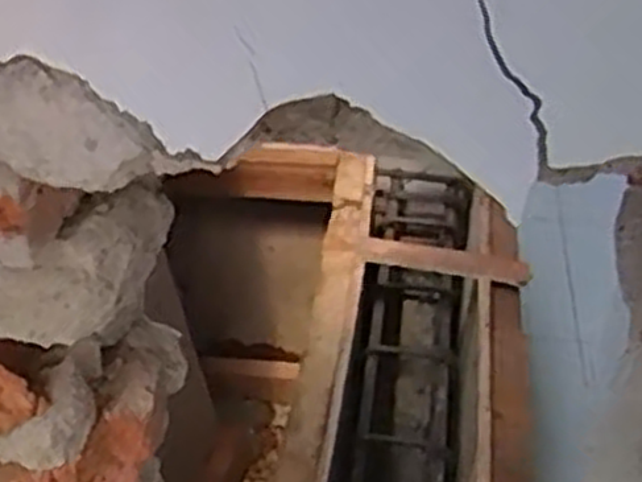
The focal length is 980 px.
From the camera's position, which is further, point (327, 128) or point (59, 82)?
point (327, 128)

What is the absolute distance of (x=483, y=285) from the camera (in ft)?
3.476

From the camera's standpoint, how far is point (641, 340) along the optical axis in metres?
0.366

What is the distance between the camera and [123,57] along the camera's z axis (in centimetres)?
21.4

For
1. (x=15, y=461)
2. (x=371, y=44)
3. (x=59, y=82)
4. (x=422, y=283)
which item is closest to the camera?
(x=371, y=44)

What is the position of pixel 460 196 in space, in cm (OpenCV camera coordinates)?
(18.9, -5.9, 134.2)

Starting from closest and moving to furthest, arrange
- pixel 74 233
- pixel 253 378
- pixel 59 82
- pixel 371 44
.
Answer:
pixel 371 44 → pixel 59 82 → pixel 74 233 → pixel 253 378

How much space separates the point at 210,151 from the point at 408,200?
1.174 meters

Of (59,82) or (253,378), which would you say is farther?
(253,378)

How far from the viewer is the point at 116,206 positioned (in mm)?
314

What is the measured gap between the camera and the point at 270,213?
1.383m

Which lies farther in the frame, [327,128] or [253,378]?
[253,378]

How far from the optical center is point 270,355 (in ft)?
4.896

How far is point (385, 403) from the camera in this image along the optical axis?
1.334 metres

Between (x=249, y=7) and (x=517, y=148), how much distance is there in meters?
0.061

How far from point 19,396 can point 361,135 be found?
6.09 inches

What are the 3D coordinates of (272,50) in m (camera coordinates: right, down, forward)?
(-0.010, -0.038, 0.204)

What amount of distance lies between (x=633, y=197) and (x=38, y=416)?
215mm

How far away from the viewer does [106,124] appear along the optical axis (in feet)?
0.747

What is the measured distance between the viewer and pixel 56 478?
0.344m

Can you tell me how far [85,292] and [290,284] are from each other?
3.719 feet

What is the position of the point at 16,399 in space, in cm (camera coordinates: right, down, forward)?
(-10.2, 5.3, 32.5)
